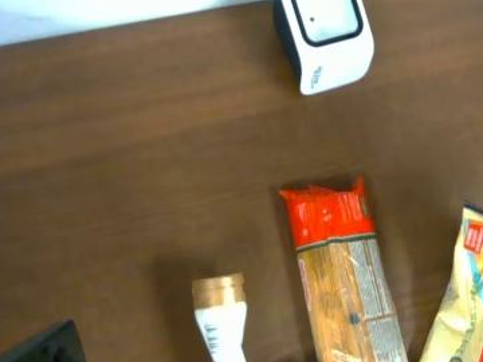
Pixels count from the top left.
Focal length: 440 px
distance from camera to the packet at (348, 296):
16.5in.
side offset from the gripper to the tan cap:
3.0in to the left.
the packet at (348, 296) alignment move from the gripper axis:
1.8in to the right; 8.1in down.
